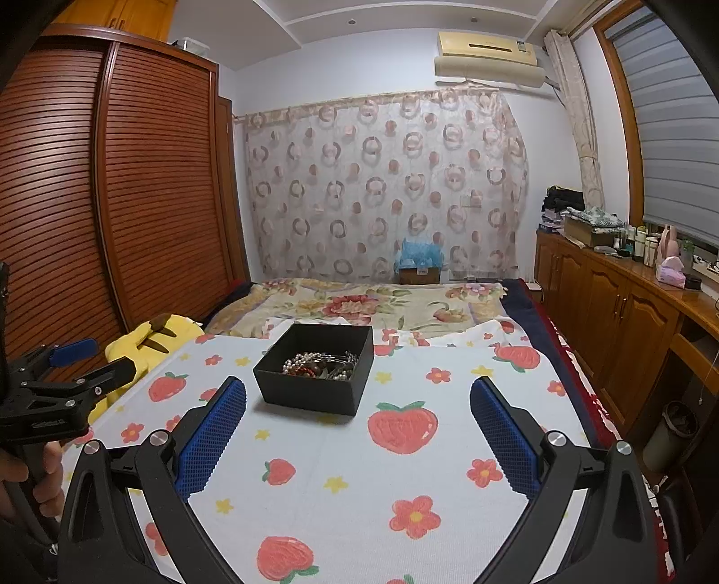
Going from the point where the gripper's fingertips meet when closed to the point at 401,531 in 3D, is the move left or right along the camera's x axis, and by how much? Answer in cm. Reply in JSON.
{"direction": "right", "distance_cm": 3.6}

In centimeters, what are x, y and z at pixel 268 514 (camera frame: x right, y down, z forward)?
(-8.3, 19.6, 19.2)

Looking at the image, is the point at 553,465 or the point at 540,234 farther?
the point at 540,234

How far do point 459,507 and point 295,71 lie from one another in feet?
8.964

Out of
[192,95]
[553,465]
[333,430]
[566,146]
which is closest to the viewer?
[553,465]

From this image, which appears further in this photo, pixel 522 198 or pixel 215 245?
pixel 522 198

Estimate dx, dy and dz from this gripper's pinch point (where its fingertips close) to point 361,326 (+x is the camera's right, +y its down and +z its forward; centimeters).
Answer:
(0.3, -0.2, 27.5)

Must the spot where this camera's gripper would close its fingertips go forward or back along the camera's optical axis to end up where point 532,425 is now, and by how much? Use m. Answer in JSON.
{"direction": "back", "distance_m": 0.060}

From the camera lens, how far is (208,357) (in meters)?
0.458

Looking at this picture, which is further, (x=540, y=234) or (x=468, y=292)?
(x=540, y=234)

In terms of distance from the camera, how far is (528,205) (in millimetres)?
1798

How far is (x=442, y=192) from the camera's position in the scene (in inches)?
76.01

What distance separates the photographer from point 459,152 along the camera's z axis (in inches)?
69.59

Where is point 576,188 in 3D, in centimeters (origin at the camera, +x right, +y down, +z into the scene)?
(179.3, -94.0, 160.0)

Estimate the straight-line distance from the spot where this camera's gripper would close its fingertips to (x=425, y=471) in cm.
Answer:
17.5

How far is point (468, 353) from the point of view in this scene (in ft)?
1.330

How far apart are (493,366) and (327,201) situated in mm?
2025

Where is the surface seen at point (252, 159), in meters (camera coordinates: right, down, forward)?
(-0.923, -1.261, 2.066)

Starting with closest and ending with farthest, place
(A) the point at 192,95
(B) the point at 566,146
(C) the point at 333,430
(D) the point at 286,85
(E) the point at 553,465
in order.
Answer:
(E) the point at 553,465 < (C) the point at 333,430 < (A) the point at 192,95 < (B) the point at 566,146 < (D) the point at 286,85

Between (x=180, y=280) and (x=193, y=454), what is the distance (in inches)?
48.27

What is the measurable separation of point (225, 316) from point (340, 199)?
1371mm

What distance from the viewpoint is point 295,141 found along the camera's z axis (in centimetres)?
196.1

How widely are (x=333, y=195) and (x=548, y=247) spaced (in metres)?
1.734

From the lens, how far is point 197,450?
6.7cm

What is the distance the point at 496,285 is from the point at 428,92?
1.561 m

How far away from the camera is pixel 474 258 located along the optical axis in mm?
2035

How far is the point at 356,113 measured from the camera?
180.1cm
